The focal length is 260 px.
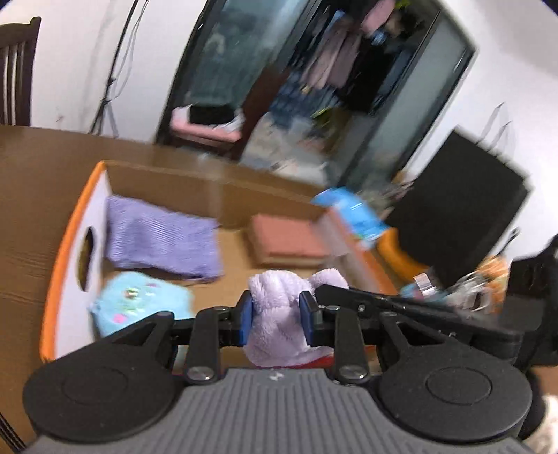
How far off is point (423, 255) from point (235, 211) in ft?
1.366

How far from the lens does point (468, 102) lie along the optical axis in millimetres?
1881

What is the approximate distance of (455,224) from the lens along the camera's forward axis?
1.483ft

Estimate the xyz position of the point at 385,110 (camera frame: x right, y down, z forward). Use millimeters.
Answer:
(946, -1082, 1987)

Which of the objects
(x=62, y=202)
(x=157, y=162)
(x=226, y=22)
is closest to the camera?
(x=62, y=202)

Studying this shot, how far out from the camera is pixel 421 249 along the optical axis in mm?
516

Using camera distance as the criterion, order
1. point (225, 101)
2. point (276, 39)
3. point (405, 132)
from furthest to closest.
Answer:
1. point (405, 132)
2. point (225, 101)
3. point (276, 39)

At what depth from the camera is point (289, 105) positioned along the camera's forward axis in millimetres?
3175

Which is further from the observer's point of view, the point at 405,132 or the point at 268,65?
the point at 405,132

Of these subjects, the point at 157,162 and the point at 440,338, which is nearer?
the point at 440,338

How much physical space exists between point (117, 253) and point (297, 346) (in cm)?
17.9

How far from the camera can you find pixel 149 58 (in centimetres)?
115.6

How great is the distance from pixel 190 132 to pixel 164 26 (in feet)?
2.363

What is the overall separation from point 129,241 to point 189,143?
4.200 feet

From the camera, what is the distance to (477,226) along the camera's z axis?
0.403m

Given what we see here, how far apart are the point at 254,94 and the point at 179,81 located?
0.514 metres

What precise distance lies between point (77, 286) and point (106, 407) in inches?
6.27

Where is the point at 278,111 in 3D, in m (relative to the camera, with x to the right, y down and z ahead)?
(0.012, -1.613, 3.210)

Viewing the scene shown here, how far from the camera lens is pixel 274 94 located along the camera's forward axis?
52.00 inches

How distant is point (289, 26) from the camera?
1389 millimetres

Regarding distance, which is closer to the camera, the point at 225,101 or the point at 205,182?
the point at 205,182

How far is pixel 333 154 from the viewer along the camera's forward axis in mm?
3382

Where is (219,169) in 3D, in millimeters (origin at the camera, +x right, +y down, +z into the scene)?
(-107, -116, 466)
